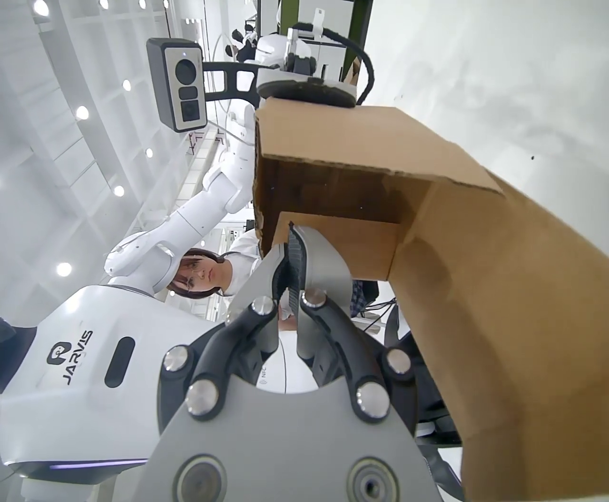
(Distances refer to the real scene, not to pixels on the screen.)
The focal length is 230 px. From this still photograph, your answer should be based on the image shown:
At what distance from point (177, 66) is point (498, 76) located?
0.940 ft

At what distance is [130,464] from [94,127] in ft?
16.50

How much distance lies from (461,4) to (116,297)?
0.63 metres

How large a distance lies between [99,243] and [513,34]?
17.150 feet

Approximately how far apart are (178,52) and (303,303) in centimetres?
21.0

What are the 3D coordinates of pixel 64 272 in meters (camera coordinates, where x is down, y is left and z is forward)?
(0.472, 3.714, 3.220)

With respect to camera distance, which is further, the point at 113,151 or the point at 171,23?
the point at 171,23

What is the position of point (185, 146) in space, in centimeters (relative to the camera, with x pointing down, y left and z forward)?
(-248.0, 311.9, 576.8)

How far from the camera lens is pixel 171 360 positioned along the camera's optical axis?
0.07 m

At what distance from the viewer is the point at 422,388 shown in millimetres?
657

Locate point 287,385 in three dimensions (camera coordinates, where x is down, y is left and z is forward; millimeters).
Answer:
(253, 31, 390)

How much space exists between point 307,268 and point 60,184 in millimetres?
4871

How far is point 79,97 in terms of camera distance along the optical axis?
3.14 meters

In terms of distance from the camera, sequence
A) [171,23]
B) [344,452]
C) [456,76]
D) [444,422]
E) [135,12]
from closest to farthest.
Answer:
[344,452]
[456,76]
[444,422]
[135,12]
[171,23]

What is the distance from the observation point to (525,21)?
16.4 cm

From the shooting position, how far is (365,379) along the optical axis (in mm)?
61

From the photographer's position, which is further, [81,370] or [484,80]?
[81,370]

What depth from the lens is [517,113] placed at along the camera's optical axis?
0.19 m

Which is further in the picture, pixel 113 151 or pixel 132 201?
pixel 132 201

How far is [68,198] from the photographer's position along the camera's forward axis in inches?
128.23

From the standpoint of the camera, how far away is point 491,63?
0.667 feet

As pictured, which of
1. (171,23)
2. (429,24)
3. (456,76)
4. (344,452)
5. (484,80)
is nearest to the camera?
(344,452)

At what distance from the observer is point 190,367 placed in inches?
2.55
